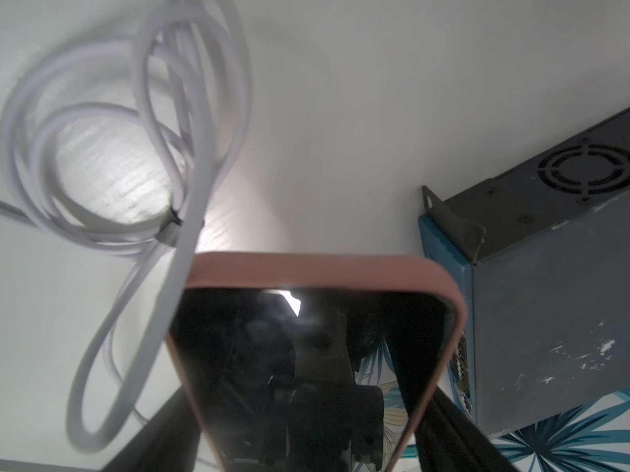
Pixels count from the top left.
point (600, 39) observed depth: 12.6cm
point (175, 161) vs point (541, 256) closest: point (175, 161)
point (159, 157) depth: 10.7cm
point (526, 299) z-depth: 16.6cm
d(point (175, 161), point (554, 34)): 17.2cm
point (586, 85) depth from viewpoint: 13.8cm
